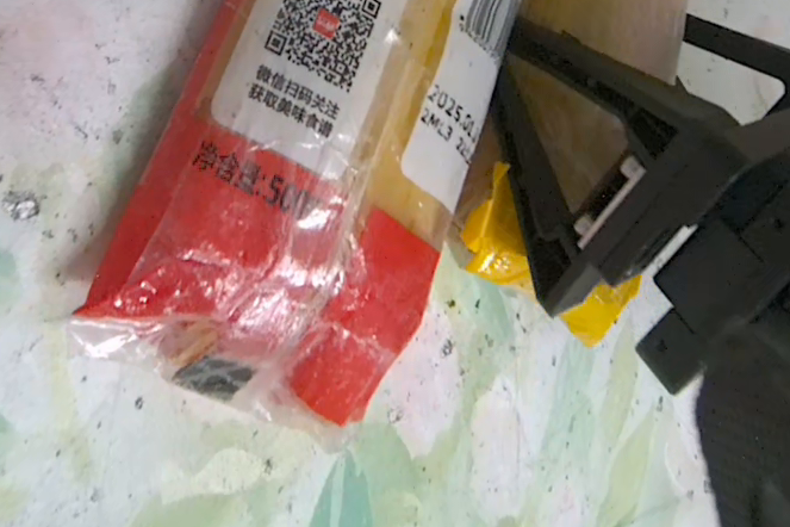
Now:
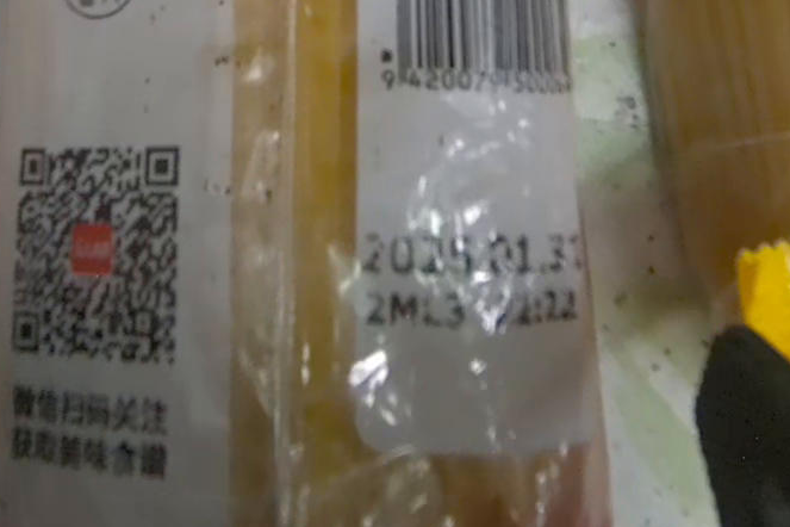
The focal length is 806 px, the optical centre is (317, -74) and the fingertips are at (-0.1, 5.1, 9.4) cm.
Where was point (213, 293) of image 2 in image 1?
[374, 72]
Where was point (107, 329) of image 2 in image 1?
[321, 62]
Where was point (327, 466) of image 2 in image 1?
[385, 168]
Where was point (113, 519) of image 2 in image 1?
[297, 144]
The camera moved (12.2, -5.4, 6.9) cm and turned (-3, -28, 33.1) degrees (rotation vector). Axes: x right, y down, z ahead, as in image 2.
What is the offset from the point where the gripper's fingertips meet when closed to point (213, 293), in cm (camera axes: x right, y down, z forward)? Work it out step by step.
In image 1: (374, 72)
Lens distortion: small
Without the rotation = (374, 72) rotated by (3, 28, -33.1) degrees = (873, -138)
Disparity in x = 873 − 213 = 660 px
Pixels from centre = 873 − 317 = 556 px
Depth = (focal length × move right − pixels from centre × move ahead) ÷ disparity = (806 × 12.2 − 556 × 6.9) ÷ 660 = (9833.2 − 3836.4) ÷ 660 = 5996.8 ÷ 660 = 9.1 cm
Right of the camera ≈ -1.2 cm
Down from the camera ≈ 3.9 cm
From the fingertips = (right, down, depth) − fingertips = (-1.2, 3.9, 9.1) − (-0.1, 5.1, 9.4) = (-1.1, -1.2, -0.3) cm
If I closed now, would that point be between the fingertips? maybe
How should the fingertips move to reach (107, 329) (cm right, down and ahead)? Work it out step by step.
In image 1: (321, 62)
Lens distortion: small
Without the rotation = (321, 62) rotated by (3, 28, -33.1) degrees = (803, -114)
Disparity in x = 803 − 107 = 696 px
Pixels from centre = 803 − 317 = 486 px
Depth = (focal length × move right − pixels from centre × move ahead) ÷ disparity = (806 × 12.2 − 486 × 6.9) ÷ 696 = (9833.2 − 3353.4) ÷ 696 = 6479.8 ÷ 696 = 9.3 cm
Right of the camera ≈ -2.4 cm
Down from the camera ≈ 4.4 cm
From the fingertips = (right, down, depth) − fingertips = (-2.4, 4.4, 9.3) − (-0.1, 5.1, 9.4) = (-2.3, -0.7, -0.1) cm
If I closed now, would that point be between the fingertips? maybe
